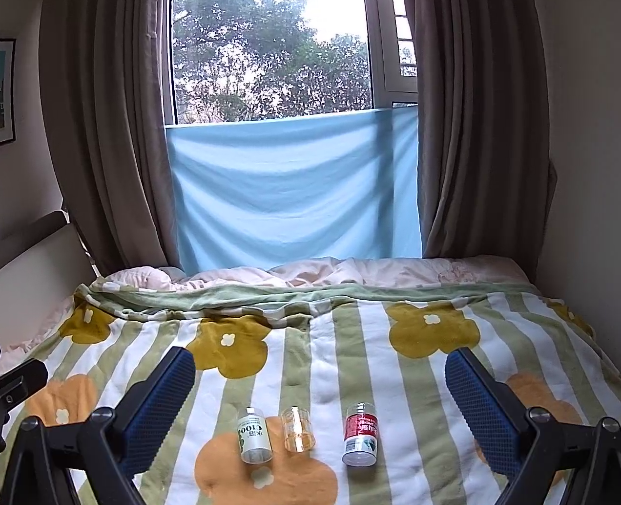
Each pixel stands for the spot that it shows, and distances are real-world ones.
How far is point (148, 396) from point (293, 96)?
123.3 centimetres

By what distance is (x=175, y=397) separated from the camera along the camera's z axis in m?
0.088

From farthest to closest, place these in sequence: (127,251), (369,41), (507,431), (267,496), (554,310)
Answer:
1. (127,251)
2. (369,41)
3. (554,310)
4. (267,496)
5. (507,431)

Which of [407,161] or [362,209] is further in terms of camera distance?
[362,209]

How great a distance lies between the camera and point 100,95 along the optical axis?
2.856 ft

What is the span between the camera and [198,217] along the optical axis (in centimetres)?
123.5

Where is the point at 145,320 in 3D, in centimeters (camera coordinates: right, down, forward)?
(-53.1, 21.4, 84.1)

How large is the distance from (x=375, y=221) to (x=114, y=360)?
1.125 meters

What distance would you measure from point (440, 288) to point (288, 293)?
47.0 centimetres

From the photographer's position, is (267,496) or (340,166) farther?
(340,166)

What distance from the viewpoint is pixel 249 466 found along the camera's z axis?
46.1 centimetres

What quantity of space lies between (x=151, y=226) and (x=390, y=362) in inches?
40.30

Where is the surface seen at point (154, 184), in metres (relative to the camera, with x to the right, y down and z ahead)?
(-0.637, -0.283, 1.082)

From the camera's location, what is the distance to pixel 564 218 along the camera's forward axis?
782mm

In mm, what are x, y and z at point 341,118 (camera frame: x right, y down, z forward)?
(120, -533, 1101)

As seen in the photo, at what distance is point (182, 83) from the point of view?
1.081 m

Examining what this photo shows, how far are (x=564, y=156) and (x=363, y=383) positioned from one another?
981 millimetres

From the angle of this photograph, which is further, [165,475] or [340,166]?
[340,166]

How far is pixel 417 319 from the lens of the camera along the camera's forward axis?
734 millimetres

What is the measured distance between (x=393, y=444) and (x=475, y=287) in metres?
0.575

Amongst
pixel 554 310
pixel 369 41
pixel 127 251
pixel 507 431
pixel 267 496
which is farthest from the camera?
pixel 127 251

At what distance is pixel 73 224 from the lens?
1059 millimetres

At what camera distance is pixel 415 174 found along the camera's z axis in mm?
1176
